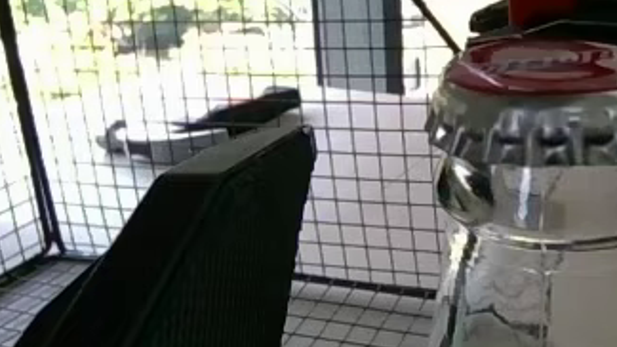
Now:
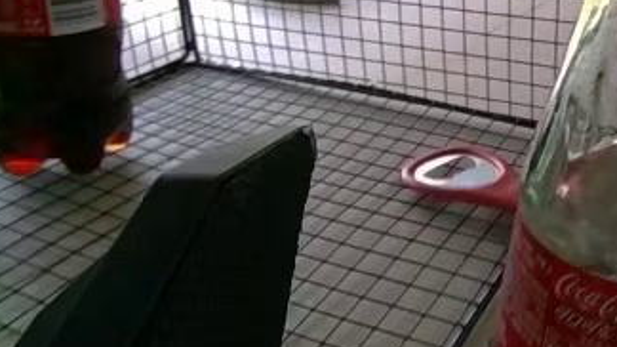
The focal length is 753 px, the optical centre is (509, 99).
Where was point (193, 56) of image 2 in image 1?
[56, 248]
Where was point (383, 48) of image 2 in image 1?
hidden
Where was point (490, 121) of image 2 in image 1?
[398, 299]
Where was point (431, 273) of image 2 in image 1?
out of view
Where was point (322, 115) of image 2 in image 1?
hidden
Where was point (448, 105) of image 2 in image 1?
[350, 285]
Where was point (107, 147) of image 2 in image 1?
out of view
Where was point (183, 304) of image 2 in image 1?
on the gripper
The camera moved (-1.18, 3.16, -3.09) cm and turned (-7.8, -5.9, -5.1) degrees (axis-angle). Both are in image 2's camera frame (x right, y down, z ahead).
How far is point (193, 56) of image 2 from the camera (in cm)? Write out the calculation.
Match in image 1: (56, 248)
Lens distortion: too large to triangulate
Depth by eye ≈ 47.8 cm
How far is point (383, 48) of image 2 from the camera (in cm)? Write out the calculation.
Match in image 1: hidden, so can't triangulate
Depth by eye ≈ 49.8 cm
